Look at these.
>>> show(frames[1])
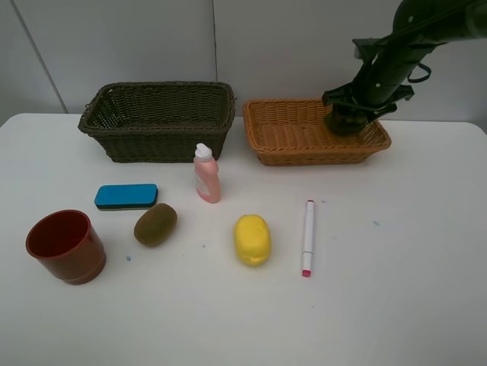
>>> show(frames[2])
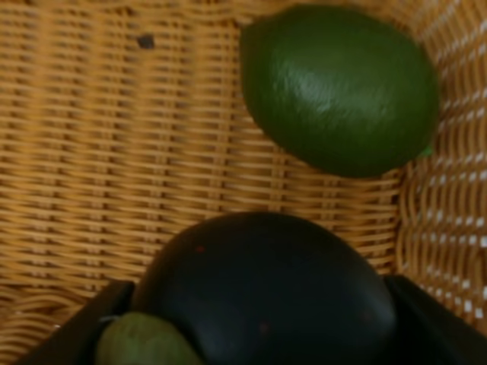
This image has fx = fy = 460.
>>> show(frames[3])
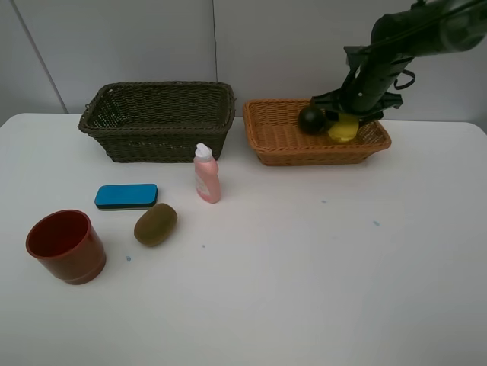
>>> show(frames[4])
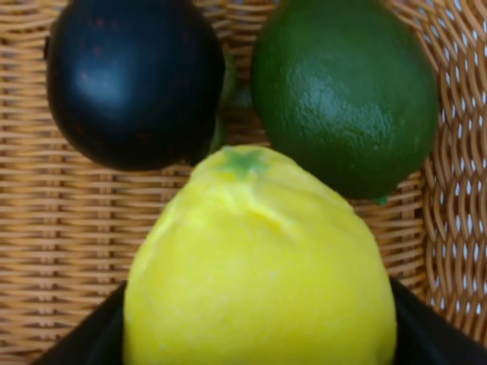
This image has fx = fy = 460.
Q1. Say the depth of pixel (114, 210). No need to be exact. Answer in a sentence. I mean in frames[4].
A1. In camera coordinates, pixel (114, 210) has a depth of 0.21 m.

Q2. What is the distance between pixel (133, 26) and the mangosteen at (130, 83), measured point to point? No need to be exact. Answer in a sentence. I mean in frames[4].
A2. The estimated distance from the mangosteen at (130, 83) to pixel (133, 26) is 0.02 m.

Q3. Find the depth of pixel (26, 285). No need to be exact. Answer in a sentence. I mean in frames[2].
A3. The camera sees pixel (26, 285) at a depth of 0.22 m.

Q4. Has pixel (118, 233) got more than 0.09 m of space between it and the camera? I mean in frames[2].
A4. yes

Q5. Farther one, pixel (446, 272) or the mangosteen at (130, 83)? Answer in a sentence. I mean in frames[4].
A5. Between pixel (446, 272) and the mangosteen at (130, 83), the one lying at greater depth is pixel (446, 272).

